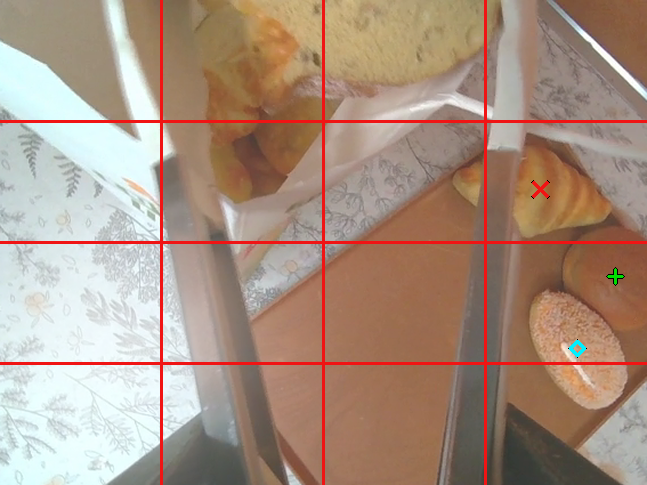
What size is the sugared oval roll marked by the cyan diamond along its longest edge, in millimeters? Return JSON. {"result_mm": 111}
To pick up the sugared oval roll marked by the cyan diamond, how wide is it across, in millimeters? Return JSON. {"result_mm": 62}
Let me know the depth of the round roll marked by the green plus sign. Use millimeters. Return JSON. {"result_mm": 380}
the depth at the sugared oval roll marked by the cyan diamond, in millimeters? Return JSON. {"result_mm": 364}
